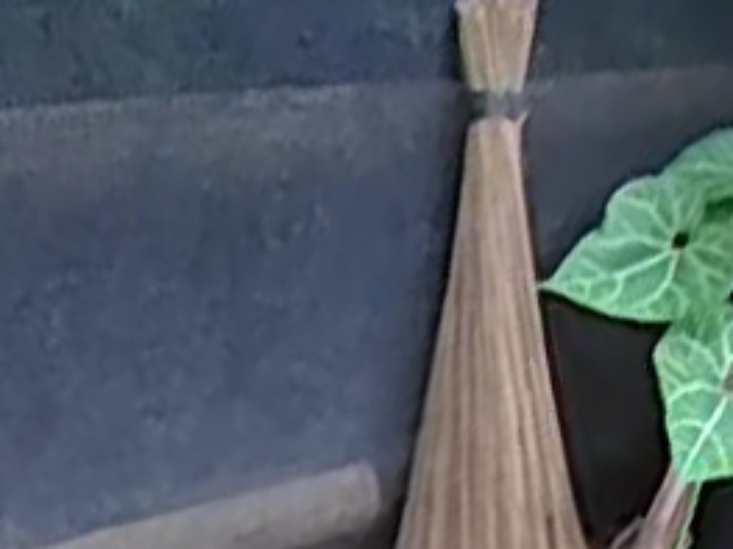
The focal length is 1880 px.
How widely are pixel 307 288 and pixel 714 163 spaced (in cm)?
54.1

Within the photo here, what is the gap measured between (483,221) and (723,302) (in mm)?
292

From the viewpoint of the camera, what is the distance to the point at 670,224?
5.138ft

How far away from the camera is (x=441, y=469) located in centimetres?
138.0

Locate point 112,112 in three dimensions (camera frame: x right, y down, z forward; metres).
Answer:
(-0.155, -0.099, 1.178)

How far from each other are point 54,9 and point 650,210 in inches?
24.28

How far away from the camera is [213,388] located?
4.237ft

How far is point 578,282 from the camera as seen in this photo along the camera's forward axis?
59.93 inches

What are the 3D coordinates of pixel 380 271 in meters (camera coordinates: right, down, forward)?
(0.011, -0.002, 1.396)

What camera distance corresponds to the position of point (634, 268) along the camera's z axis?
5.031 ft

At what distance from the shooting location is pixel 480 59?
141.4 cm

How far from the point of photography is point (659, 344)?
4.992 feet

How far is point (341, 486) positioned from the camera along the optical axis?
4.591ft

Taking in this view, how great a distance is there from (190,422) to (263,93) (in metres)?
0.226

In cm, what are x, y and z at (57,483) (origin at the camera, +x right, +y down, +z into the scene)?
(-19.6, 13.3, 120.8)

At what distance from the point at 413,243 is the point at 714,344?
28.4 cm

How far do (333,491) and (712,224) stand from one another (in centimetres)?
43.6

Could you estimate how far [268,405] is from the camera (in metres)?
1.336
